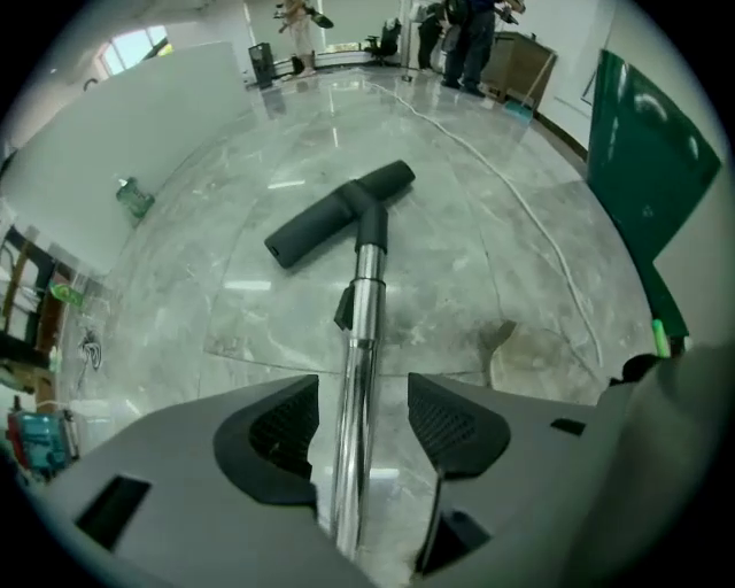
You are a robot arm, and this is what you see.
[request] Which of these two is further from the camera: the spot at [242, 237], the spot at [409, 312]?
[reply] spot at [242, 237]
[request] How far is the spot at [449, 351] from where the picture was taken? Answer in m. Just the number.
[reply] 0.181
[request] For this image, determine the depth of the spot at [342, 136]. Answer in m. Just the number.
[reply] 0.392
